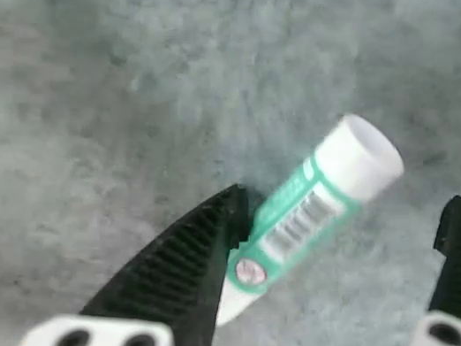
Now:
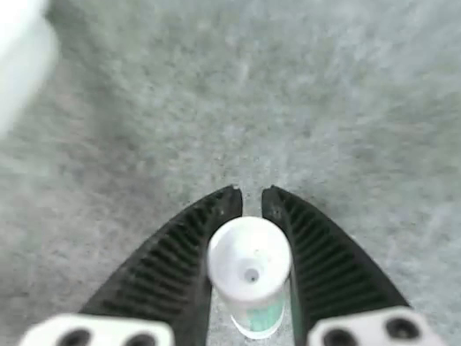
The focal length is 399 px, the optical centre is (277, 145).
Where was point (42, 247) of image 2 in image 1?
[23, 221]
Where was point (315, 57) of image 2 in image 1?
out of view
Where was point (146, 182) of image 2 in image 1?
[147, 117]
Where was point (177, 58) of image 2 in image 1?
out of view
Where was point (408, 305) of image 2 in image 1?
on the gripper
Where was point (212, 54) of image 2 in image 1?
out of view
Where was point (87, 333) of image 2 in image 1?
on the gripper
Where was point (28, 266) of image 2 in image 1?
[11, 248]
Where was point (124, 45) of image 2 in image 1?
out of view
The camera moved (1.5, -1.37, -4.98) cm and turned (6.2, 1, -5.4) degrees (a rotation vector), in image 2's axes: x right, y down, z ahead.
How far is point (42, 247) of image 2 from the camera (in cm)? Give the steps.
Same point in image 1: (23, 221)
Lens distortion: small
With the camera's turn undone = (23, 221) rotated by (-6.2, -1, 5.4) degrees = (-1, 242)
Shift in x = -1 − 42 = -43 px
Pixels from centre = -1 − 277 = -278 px
Depth = (focal length × move right − pixels from centre × move ahead) / shift = (399 × 1.5 − (-278) × (-4.98)) / (-43) = (598.5 − 1384.44) / (-43) = -785.94 / (-43) = 18.3 cm
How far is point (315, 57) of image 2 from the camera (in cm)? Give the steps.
Same point in image 1: out of view, so can't triangulate
Estimated depth ≈ 13.0 cm
